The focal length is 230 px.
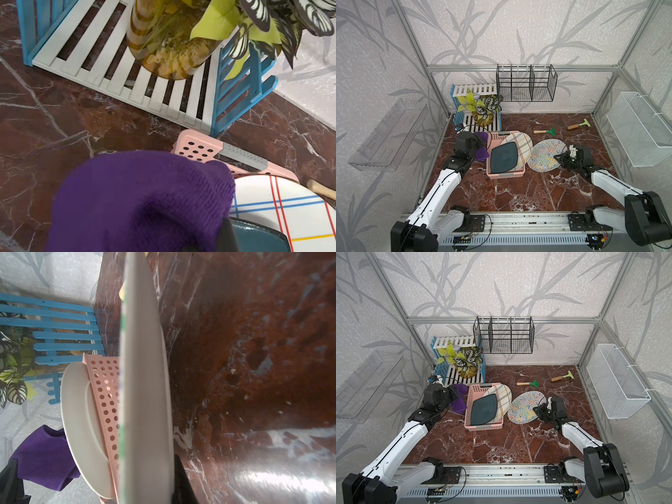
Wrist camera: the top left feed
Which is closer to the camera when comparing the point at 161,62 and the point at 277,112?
the point at 161,62

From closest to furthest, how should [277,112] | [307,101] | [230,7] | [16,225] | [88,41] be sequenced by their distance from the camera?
[230,7]
[16,225]
[88,41]
[277,112]
[307,101]

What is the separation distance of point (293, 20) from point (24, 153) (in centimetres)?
32.3

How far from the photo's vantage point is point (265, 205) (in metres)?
0.322

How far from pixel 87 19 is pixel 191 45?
0.619ft

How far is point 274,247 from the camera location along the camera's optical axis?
281 mm

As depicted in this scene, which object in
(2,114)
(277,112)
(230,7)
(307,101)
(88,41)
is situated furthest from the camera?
(307,101)

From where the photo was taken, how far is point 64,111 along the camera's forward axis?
334 millimetres

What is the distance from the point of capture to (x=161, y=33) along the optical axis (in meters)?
0.319

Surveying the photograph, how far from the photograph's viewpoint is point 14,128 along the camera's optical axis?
1.006 ft

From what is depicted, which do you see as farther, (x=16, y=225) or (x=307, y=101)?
(x=307, y=101)

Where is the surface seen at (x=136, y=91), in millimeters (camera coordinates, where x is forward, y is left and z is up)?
(364, 45, 51)

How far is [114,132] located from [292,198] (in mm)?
273

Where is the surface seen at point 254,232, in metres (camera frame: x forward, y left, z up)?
(0.291, -0.113, -0.127)

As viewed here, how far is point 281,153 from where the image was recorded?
1.499 ft

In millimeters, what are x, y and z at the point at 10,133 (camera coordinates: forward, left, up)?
(304, 176, -5)

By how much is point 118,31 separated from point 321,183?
0.508m

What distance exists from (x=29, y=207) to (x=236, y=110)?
0.270 meters

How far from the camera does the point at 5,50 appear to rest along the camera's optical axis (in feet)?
1.104

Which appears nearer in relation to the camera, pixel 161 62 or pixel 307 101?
pixel 161 62

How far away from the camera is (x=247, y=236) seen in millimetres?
291

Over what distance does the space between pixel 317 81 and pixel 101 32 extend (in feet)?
1.630

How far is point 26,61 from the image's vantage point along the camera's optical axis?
329 mm
